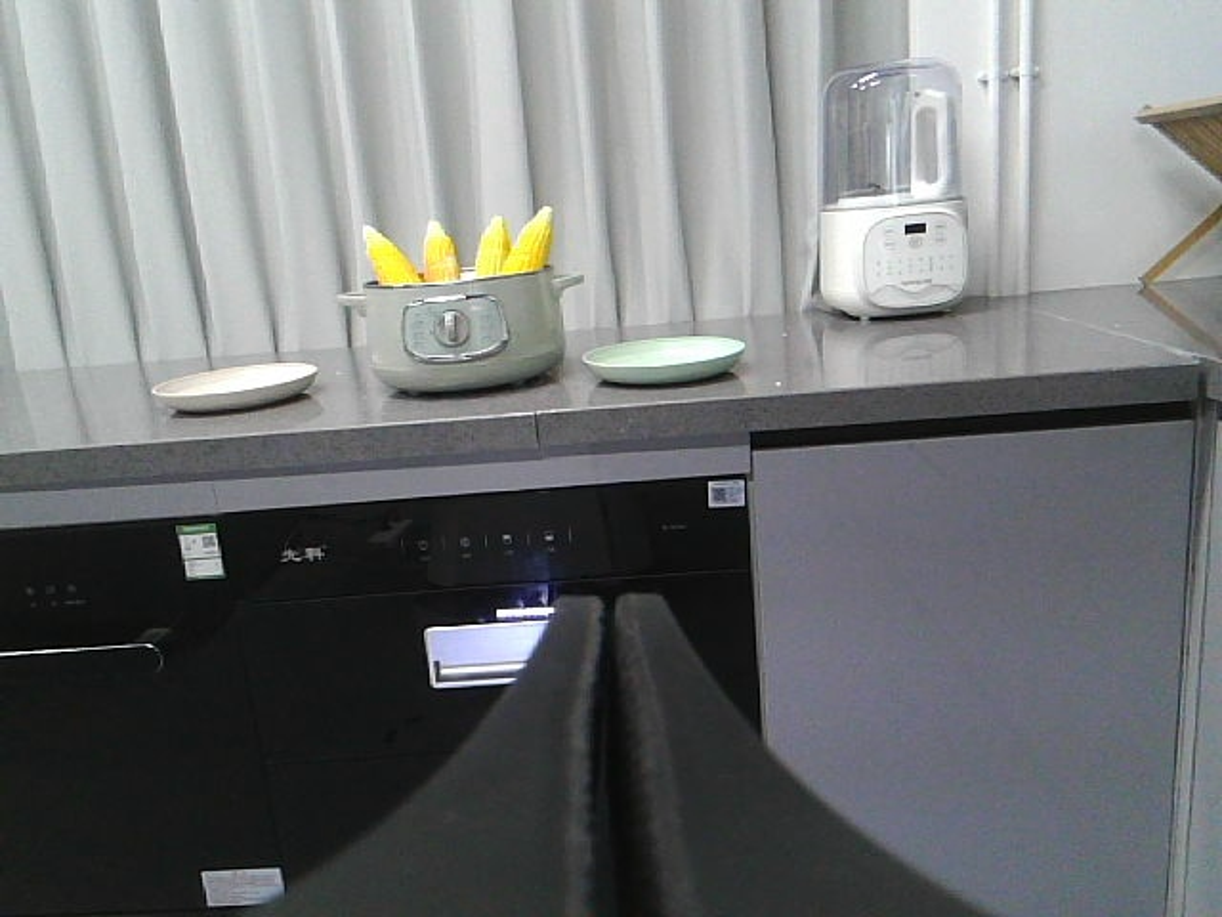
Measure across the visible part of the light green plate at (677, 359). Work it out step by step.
Real span ≈ 17.9 cm
Endpoints: (587, 365), (739, 356)
Span in pixels = √((739 − 587)² + (365 − 356)²) = 152 px
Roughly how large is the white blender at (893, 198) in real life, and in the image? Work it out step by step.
Real span ≈ 36.8 cm
Endpoints: (893, 62), (893, 314)
Span in pixels = 314 − 62 = 252 px
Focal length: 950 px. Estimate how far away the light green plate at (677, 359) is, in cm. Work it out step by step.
Distance = focal length × real span / span in pixels = 950 × 17.9 / 152 = 111.9 cm
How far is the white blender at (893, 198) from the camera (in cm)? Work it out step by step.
Distance = focal length × real span / span in pixels = 950 × 36.8 / 252 = 138.7 cm
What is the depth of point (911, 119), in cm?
141.7
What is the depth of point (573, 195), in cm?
161.1
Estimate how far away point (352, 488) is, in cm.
106.7
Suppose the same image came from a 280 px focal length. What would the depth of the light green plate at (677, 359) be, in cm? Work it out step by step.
Distance = focal length × real span / span in pixels = 280 × 17.9 / 152 = 33.0 cm
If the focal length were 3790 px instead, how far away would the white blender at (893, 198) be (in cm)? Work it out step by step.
Distance = focal length × real span / span in pixels = 3790 × 36.8 / 252 = 553.5 cm
